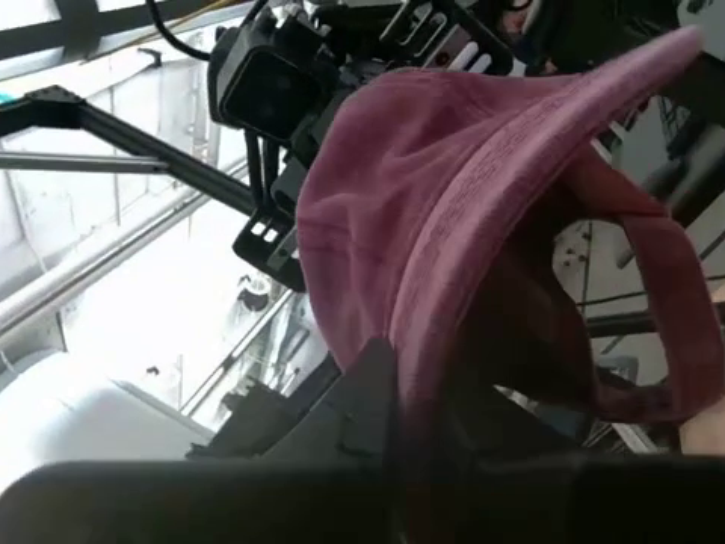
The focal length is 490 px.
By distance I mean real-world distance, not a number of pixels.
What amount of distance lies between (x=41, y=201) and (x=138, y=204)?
69.1 cm

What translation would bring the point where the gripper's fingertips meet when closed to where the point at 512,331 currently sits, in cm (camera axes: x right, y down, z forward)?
(3.5, -0.2, 3.5)

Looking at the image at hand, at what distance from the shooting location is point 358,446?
0.060 metres

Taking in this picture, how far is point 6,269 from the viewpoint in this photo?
2.567 meters

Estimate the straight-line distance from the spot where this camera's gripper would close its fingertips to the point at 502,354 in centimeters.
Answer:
4.8

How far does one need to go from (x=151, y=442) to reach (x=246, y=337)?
4.853 feet

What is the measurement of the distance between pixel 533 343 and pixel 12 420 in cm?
312.6

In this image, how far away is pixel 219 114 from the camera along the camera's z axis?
0.265m

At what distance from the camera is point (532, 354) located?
0.144m

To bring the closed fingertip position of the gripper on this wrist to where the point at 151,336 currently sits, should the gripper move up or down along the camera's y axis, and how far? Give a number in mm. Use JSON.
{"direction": "down", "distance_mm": 445}

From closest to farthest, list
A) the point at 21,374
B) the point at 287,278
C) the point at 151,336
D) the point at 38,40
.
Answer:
the point at 287,278
the point at 38,40
the point at 21,374
the point at 151,336

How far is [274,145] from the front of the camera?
0.918 ft

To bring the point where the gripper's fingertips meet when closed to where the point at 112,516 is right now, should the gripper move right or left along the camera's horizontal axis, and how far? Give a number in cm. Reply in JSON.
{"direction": "left", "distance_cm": 2.7}

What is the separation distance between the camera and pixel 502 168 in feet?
0.297

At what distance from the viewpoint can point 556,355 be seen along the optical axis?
144 mm

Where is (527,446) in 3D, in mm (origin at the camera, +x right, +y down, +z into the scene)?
(21, 22, 61)

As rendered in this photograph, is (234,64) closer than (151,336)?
Yes

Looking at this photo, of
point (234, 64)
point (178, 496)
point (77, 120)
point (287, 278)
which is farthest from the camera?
point (77, 120)

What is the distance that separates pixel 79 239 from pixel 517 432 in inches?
132.59

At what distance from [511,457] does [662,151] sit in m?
1.074

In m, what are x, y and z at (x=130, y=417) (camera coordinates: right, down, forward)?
(-1.372, 0.862, 2.852)

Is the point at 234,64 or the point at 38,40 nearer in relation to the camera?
the point at 234,64

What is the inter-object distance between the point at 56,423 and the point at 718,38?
3.105 m

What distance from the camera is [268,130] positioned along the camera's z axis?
0.269 m

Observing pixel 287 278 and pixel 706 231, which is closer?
pixel 287 278

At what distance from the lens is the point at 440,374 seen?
0.083 metres

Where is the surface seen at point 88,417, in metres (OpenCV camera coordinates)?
(-1.549, 0.823, 2.713)
